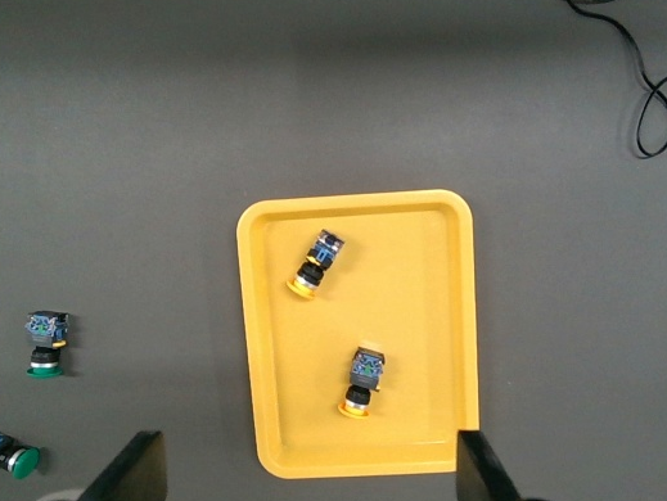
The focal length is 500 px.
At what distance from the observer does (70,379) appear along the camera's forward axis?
62.5cm

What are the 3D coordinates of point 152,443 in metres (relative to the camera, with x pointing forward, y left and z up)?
(0.139, 0.052, -0.055)

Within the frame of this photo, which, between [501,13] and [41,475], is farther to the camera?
[41,475]

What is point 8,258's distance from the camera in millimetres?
616

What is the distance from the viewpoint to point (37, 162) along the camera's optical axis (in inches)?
23.79

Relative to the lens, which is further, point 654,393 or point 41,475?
point 41,475

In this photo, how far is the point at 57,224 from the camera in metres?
0.610

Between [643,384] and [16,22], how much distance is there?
2.838ft

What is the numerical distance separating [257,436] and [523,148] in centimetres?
46.2

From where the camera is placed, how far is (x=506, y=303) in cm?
59.2

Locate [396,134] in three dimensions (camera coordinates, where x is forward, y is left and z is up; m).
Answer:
(0.582, -0.073, 0.134)

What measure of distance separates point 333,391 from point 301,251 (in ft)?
0.583

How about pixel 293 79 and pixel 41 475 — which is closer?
pixel 293 79

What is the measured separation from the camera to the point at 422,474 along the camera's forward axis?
0.614 metres

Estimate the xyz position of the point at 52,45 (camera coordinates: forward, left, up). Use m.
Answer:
(0.592, 0.332, 0.241)

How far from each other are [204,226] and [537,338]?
0.423 meters

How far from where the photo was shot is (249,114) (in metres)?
0.588

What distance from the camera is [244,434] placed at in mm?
621

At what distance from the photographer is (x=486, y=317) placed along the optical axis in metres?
0.594

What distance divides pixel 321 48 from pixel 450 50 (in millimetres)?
146

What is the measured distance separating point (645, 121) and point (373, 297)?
0.370m
